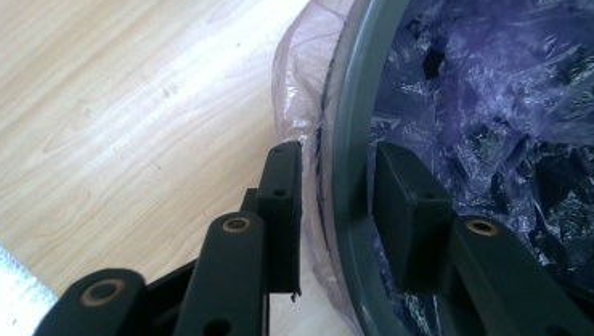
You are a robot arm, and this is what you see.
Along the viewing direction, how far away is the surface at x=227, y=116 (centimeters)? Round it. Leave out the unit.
38

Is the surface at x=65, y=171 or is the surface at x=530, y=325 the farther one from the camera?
surface at x=65, y=171

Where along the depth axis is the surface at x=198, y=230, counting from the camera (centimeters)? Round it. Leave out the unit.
40

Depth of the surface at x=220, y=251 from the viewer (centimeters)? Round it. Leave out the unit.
7

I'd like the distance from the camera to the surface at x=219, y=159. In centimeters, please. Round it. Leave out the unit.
38

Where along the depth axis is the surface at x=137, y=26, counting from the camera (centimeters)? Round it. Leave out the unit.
36

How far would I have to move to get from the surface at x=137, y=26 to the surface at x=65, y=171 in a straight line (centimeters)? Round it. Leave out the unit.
17

